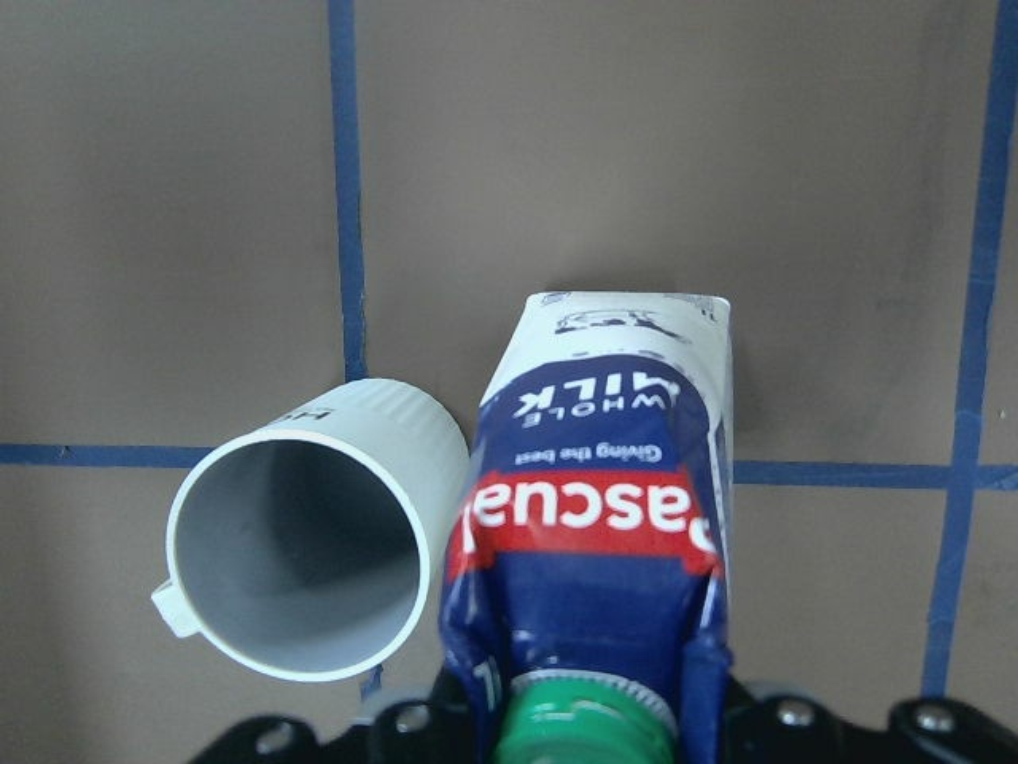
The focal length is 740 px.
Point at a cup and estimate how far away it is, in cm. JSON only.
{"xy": [309, 526], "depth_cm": 30.6}
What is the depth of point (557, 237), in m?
0.291
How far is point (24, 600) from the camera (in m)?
0.356
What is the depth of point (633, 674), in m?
0.127
